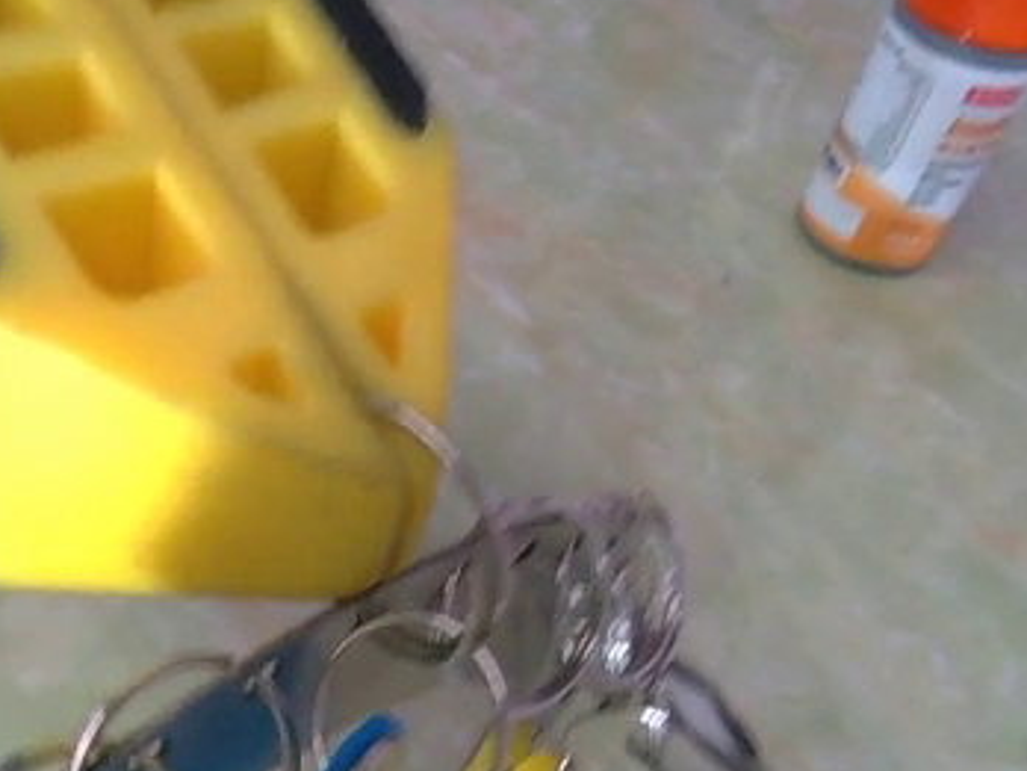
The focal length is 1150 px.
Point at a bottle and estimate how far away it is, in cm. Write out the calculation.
Location: (987, 1)
Opposite edges: (868, 56), (1002, 132)
Span in pixels = sqrt((1002 - 868)^2 + (132 - 56)^2) = 154 px
True span: about 5.1 cm
Depth = focal length * true span / span in pixels = 1150 * 5.1 / 154 = 38.1 cm
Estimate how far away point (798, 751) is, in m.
0.29
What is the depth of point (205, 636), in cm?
29.4
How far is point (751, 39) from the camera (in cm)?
53.8
